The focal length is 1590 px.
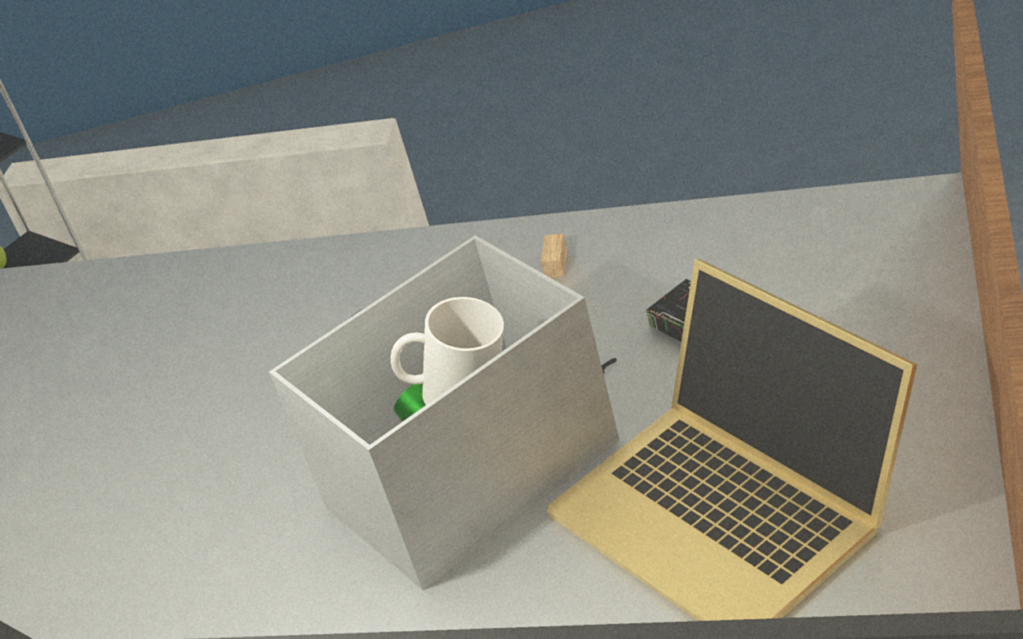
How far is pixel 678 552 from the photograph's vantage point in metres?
1.709

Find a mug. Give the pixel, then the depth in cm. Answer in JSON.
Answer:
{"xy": [455, 331], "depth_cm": 178.7}

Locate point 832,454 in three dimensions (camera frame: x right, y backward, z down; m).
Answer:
(0.344, -1.703, 0.145)

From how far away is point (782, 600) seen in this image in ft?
5.341

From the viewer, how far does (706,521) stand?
1732 millimetres

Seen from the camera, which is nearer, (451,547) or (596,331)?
(451,547)

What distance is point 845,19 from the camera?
395.2cm

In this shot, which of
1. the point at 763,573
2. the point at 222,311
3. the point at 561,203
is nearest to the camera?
the point at 763,573

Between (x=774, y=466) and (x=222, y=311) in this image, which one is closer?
(x=774, y=466)

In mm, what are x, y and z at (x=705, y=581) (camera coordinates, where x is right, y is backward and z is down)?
(204, -1670, 275)

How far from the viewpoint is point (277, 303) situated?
7.382ft

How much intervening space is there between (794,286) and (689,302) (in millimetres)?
253

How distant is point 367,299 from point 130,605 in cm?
56.6

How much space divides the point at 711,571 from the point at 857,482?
0.182 m

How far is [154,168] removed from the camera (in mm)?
3044

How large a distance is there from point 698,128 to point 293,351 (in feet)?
5.891

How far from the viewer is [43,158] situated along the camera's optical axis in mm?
4317

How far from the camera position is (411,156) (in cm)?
390.6
